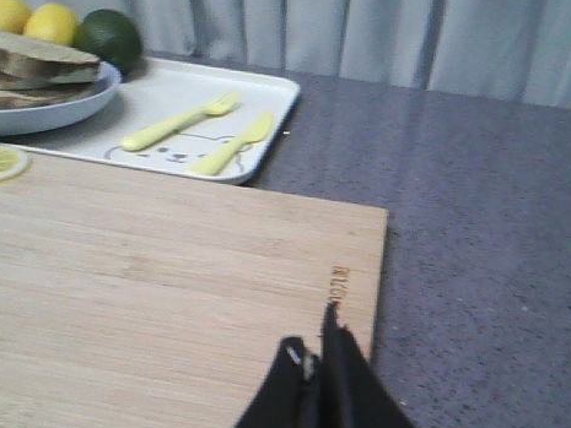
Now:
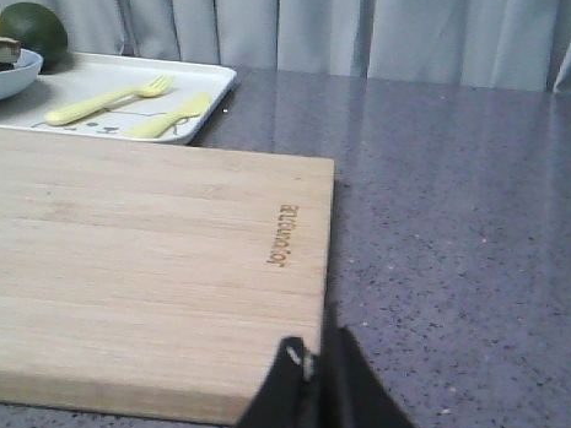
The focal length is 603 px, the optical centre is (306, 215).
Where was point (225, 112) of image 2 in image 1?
[285, 134]
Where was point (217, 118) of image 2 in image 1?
[278, 143]
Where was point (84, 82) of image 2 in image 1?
[156, 94]
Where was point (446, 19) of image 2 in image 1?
[514, 34]
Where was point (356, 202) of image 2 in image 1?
[404, 256]
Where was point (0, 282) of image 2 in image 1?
[85, 350]
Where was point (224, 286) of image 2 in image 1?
hidden
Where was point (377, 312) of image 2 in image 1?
[415, 389]
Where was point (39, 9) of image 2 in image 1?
[119, 18]
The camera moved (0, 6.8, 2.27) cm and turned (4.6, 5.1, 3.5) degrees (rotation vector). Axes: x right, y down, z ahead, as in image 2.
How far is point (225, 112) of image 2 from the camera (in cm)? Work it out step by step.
In image 1: (285, 134)
Lens distortion: small
Without the rotation = (285, 134) rotated by (-4.6, -5.1, -3.5) degrees = (228, 186)
Disparity in y = 186 - 112 = 74 px
Pixels from centre = 186 - 215 = -29 px
Depth = (focal length * move down - pixels from centre * move ahead) / disparity = (603 * 6.8 - (-29) * 2.27) / 74 = (4100.4 - (-65.83)) / 74 = 4166.23 / 74 = 56.3 cm
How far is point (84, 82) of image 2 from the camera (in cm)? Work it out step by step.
In image 1: (156, 94)
Lens distortion: small
Without the rotation = (156, 94) rotated by (-4.6, -5.1, -3.5) degrees = (94, 152)
Disparity in y = 152 - 82 = 70 px
Pixels from centre = 152 - 215 = -63 px
Depth = (focal length * move down - pixels from centre * move ahead) / disparity = (603 * 6.8 - (-63) * 2.27) / 70 = (4100.4 - (-143.01)) / 70 = 4243.41 / 70 = 60.6 cm
